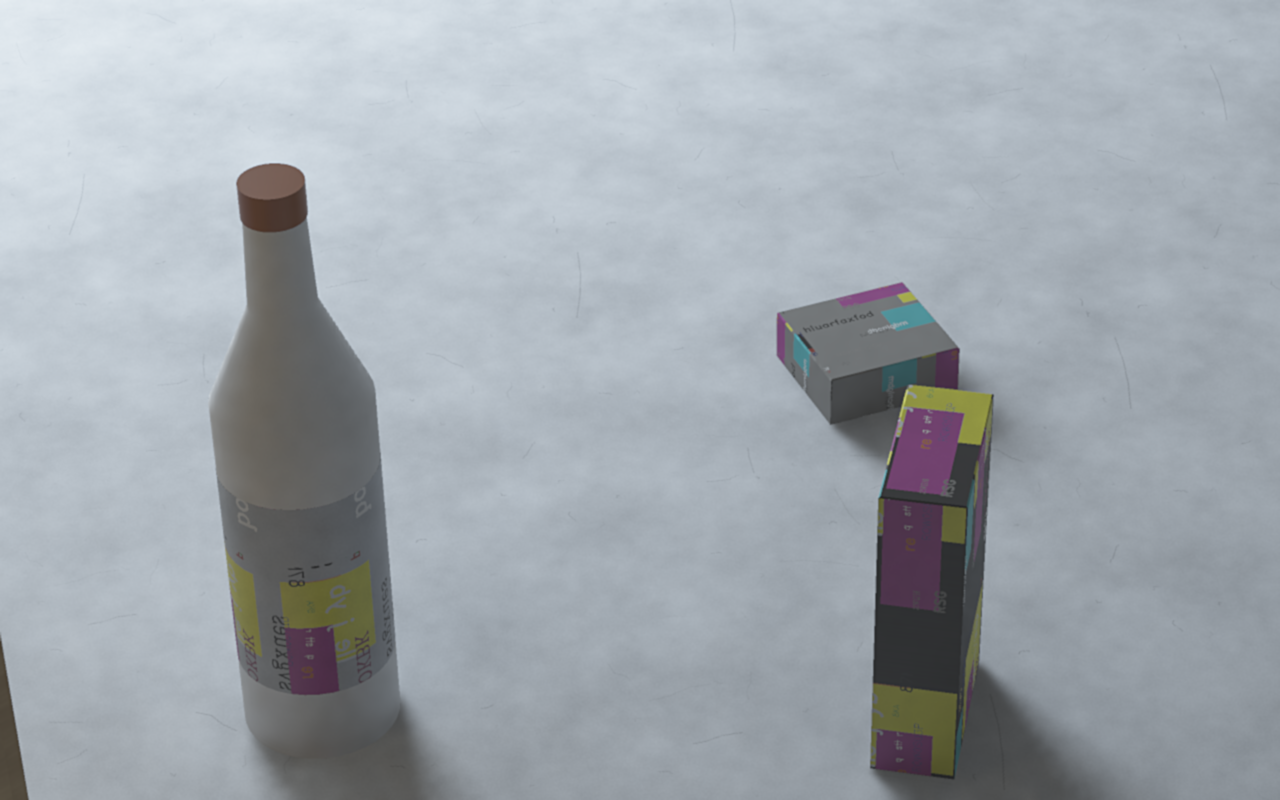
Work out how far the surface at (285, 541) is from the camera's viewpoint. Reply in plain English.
As far as I can tell, the surface at (285, 541) is 4.9 ft from the camera.
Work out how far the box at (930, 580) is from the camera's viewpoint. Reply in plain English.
As far as I can tell, the box at (930, 580) is 4.9 ft from the camera.
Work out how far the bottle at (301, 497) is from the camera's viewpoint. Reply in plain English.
As far as I can tell, the bottle at (301, 497) is 4.8 ft from the camera.
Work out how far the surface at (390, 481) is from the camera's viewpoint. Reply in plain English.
As far as I can tell, the surface at (390, 481) is 5.7 ft from the camera.
